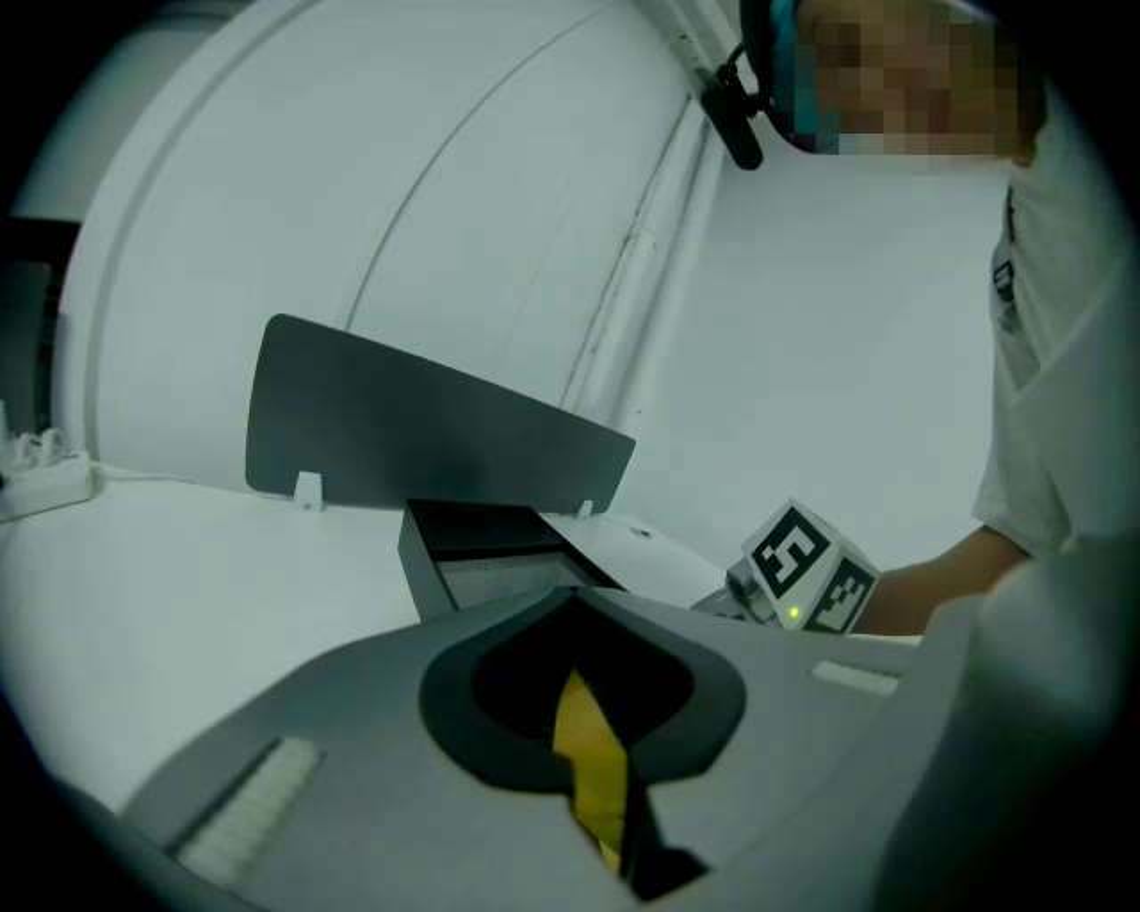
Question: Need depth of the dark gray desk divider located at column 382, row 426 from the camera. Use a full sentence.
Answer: Seen from the camera, the dark gray desk divider located at column 382, row 426 lies at a depth of 335 mm.

